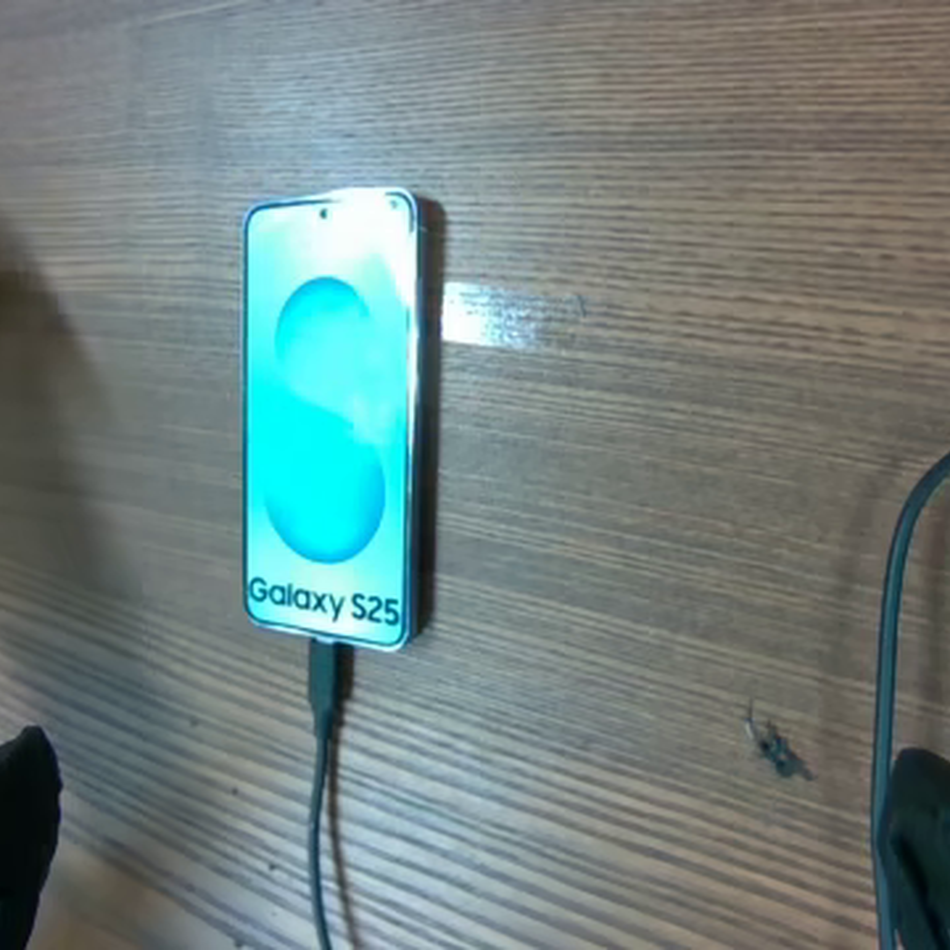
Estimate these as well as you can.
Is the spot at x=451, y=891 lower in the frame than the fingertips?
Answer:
Yes.
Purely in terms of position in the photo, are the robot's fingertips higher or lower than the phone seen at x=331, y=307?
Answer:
In the photo, the robot's fingertips appear lower than the phone seen at x=331, y=307.
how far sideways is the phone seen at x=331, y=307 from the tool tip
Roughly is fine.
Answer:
My estimate is 5 cm left.
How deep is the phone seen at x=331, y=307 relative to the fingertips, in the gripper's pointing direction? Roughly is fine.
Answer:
Around 20 cm forward.
